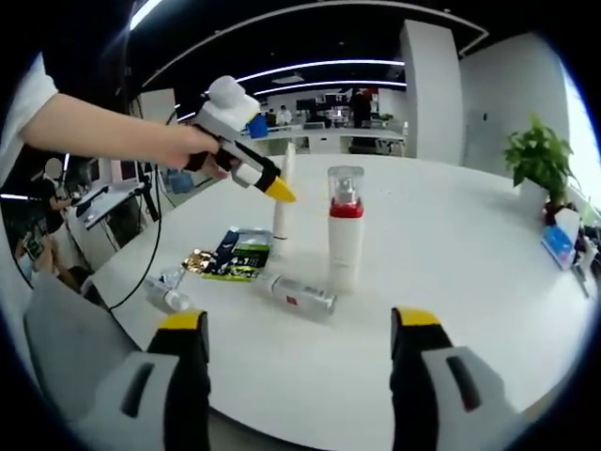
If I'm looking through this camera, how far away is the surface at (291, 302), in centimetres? 24.1
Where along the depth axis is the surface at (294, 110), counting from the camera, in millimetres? 4873
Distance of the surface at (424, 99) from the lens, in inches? 67.5
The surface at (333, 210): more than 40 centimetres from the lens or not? No
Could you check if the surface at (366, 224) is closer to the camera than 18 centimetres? No
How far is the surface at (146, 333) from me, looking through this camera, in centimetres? 19.8
